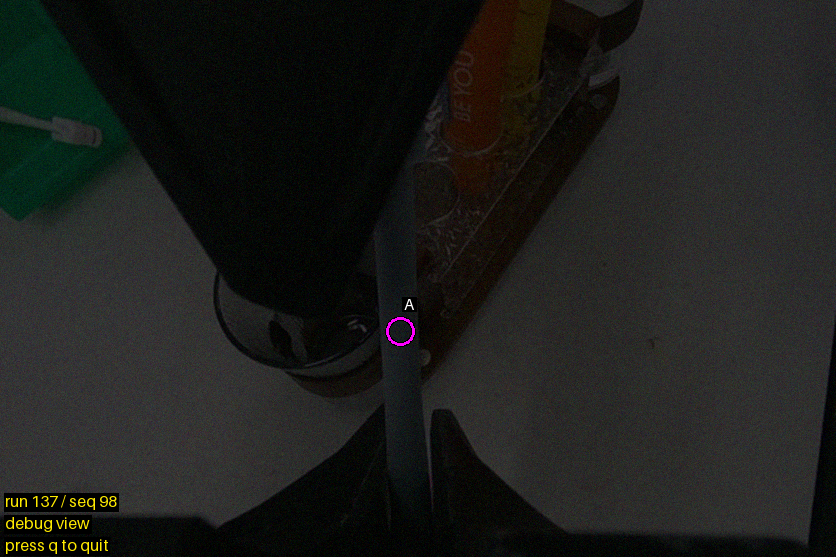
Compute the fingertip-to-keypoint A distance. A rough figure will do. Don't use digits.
two inches
